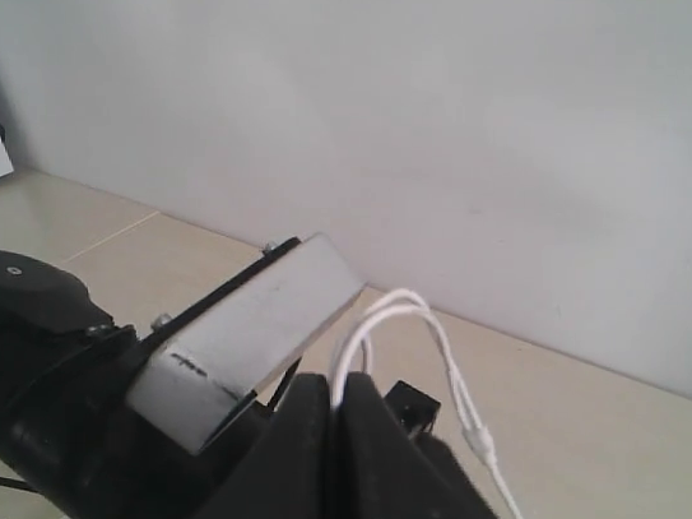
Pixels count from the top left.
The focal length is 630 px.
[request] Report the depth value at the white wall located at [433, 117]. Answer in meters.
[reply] 0.555 m
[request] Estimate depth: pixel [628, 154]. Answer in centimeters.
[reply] 46.6 cm
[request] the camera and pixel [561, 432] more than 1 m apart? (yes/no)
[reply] no
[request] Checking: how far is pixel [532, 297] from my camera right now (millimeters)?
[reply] 586 mm
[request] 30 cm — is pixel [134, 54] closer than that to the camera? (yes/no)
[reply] no
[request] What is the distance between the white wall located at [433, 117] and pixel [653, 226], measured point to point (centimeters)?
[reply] 19.7 cm
